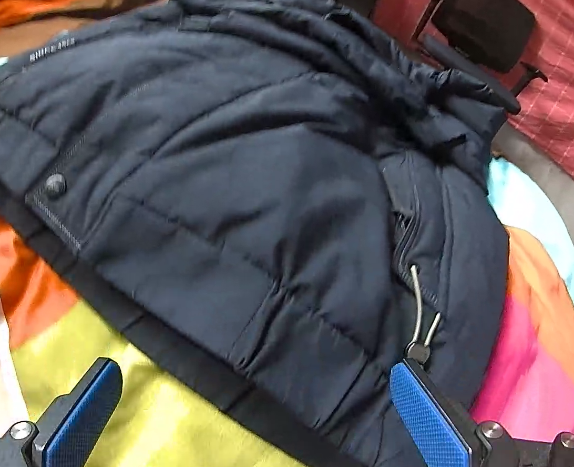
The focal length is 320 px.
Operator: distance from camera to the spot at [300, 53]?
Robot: about 28.2 cm
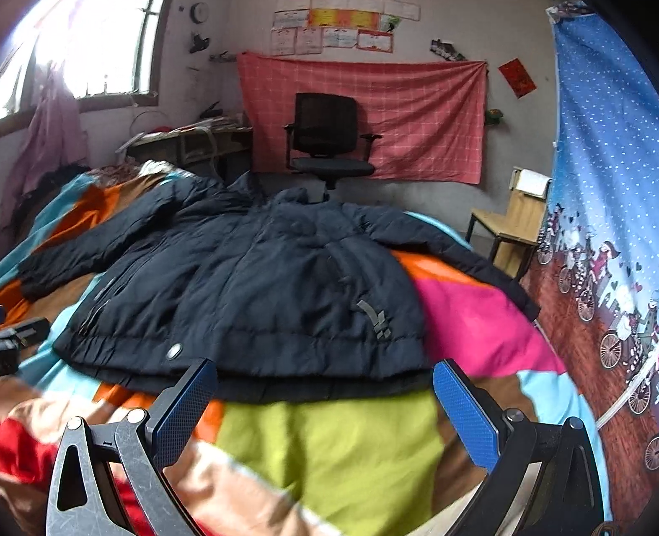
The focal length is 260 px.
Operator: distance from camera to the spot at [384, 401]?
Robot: about 22.3 cm
